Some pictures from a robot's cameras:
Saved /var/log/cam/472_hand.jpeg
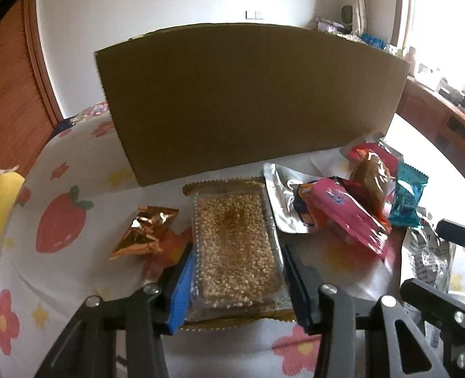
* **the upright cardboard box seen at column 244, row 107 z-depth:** 14.7 centimetres
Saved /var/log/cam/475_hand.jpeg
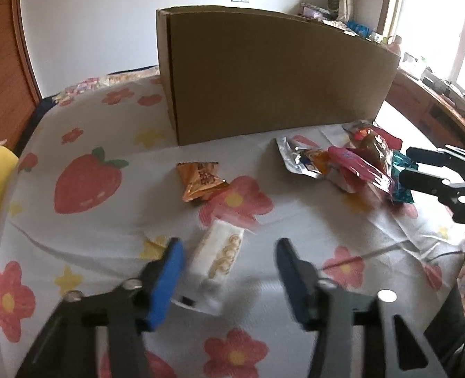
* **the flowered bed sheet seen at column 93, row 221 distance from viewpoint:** 13.8 centimetres
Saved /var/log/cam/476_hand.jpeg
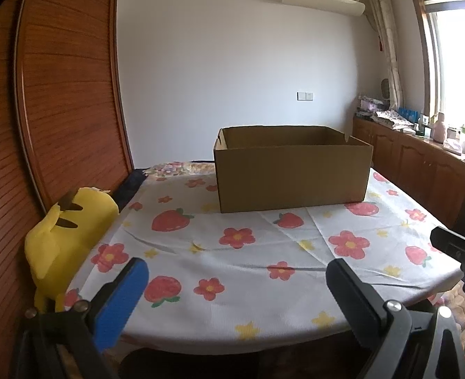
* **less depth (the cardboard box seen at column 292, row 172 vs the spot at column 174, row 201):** The cardboard box seen at column 292, row 172
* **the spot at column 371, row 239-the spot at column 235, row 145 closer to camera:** The spot at column 371, row 239
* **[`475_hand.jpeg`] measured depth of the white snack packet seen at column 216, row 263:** 11.7 centimetres
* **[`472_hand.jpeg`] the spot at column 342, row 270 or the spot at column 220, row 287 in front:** The spot at column 220, row 287
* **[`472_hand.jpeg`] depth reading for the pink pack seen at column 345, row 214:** 11.7 centimetres
